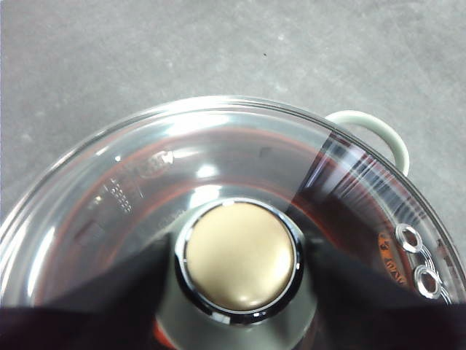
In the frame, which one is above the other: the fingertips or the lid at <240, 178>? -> the lid at <240, 178>
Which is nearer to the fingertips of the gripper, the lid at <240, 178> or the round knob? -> round knob
